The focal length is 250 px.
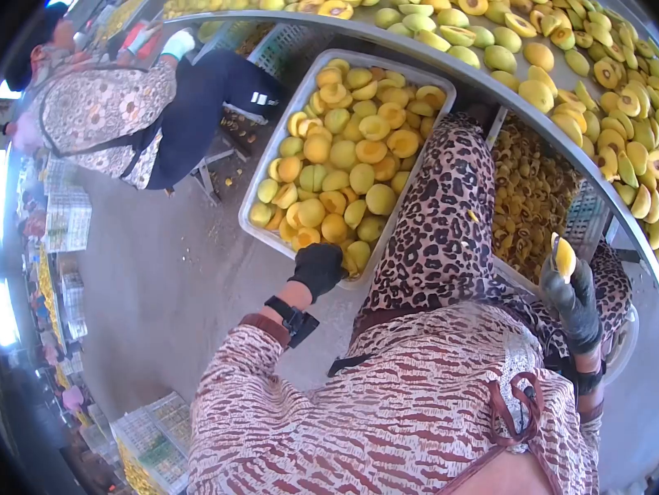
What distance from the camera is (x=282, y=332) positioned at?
37.5 centimetres

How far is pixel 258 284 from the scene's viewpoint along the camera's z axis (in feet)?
2.888

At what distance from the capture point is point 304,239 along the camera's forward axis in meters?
0.579

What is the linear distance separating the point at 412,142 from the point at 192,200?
3.154 ft

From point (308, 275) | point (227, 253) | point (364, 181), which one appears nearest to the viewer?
point (308, 275)

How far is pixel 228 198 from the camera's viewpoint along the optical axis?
953mm

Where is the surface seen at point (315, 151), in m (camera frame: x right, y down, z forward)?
(-0.033, -0.217, 0.544)

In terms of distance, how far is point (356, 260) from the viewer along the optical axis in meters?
0.528

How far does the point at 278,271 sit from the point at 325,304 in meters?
0.195

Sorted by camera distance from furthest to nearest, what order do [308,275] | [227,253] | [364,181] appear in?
1. [227,253]
2. [364,181]
3. [308,275]

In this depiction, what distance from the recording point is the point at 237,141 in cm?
92.2

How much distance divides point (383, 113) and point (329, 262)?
1.110 ft

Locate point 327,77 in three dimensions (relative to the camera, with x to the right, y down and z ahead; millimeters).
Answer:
(-12, -416, 517)

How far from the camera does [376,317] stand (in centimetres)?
37.5

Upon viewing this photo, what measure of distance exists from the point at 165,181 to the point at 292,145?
1.460ft

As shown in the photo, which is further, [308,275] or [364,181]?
[364,181]

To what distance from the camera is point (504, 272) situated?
419mm

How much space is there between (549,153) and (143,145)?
1127 mm

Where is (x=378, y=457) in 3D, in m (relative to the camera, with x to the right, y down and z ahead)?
(0.031, 0.142, 0.125)

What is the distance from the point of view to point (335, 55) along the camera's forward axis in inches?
20.10

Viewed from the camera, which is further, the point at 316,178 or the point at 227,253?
the point at 227,253

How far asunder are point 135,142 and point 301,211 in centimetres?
50.6
